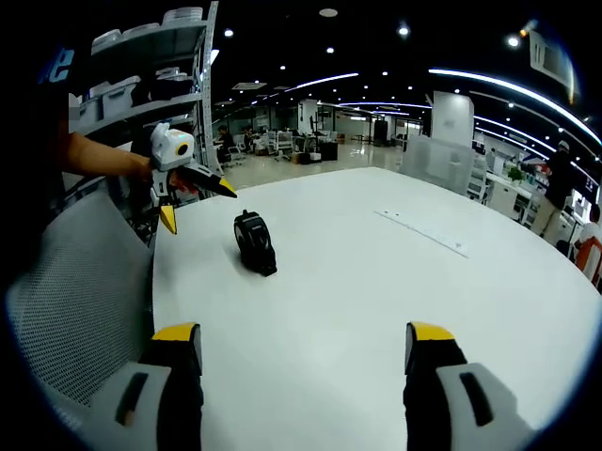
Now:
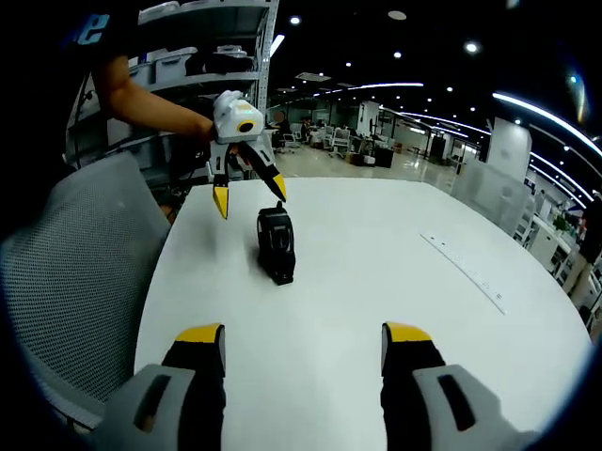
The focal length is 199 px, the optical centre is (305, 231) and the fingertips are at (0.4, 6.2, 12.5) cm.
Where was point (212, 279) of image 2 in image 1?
[204, 288]
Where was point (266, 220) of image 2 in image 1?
[243, 224]
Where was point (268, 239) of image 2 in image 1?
[249, 239]
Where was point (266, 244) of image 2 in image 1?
[248, 244]
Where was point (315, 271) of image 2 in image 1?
[293, 259]
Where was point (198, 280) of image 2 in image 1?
[192, 292]
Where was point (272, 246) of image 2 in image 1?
[253, 244]
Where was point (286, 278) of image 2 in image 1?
[272, 269]
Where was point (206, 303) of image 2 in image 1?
[203, 310]
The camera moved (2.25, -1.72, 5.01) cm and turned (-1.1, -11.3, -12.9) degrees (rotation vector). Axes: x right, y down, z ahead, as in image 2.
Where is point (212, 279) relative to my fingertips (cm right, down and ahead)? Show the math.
Match in image 1: (204, 288)
Lens distortion: too large to triangulate
Estimated depth ≈ 27.1 cm
Right of the camera ≈ -14.1 cm
Down from the camera ≈ 7.2 cm
From the fingertips = (right, down, depth) - fingertips = (-14.1, 7.2, 27.1) - (0.4, 6.2, 12.5) = (-14.5, 1.0, 14.6) cm
Is that point where the fingertips would close? no
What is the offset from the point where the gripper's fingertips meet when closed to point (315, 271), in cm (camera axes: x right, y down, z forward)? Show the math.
Match in image 1: (293, 259)
Lens distortion: small
With the camera's turn undone = (293, 259) rotated by (1.1, 11.3, 12.9) degrees = (327, 256)
Shift in y = 256 - 271 = -15 px
Pixels from centre = 256 - 231 = 25 px
Depth = (focal length × move down - pixels from centre × move ahead) / shift = (199 × (-1.72) - 25 × 5.01) / (-15) = (-342.28 - 125.25) / (-15) = -467.53 / (-15) = 31.2 cm
Right of the camera = (x - centre x) × depth / focal length = (315 - 305) × 31.2 / 199 = 1.6 cm
Down from the camera = (y - centre y) × depth / focal length = (271 - 231) × 31.2 / 199 = 6.3 cm
From the fingertips = (right, down, depth) - fingertips = (1.6, 6.3, 31.2) - (0.4, 6.2, 12.5) = (1.2, 0.1, 18.7) cm
Is that point where the fingertips would close? no
